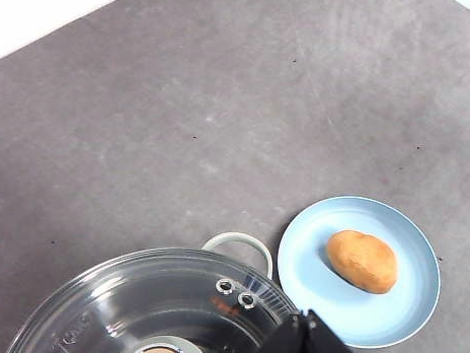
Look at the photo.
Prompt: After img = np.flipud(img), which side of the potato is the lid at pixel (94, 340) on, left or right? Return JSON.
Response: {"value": "left"}

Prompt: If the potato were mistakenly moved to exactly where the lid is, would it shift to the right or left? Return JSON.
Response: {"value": "left"}

